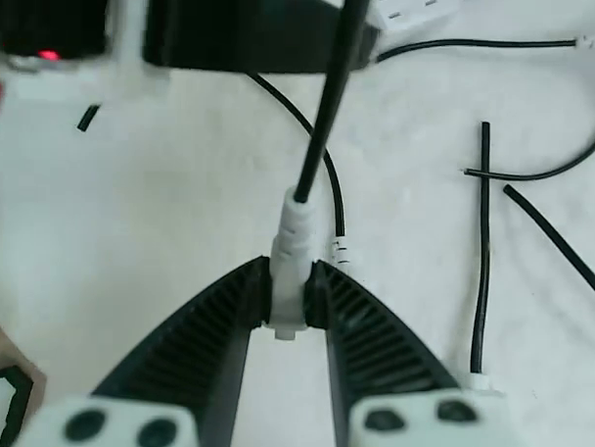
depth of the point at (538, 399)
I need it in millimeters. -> 217 millimeters, roughly.
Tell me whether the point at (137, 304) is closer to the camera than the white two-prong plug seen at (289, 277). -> no
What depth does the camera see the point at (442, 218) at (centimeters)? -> Looks like 23.5 centimeters.
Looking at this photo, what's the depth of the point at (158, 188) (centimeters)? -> The camera is 23.9 centimeters from the point at (158, 188).
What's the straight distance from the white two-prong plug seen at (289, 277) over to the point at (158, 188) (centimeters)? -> Estimated: 14.0 centimeters.
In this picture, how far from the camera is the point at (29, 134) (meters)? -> Close to 0.243 meters.
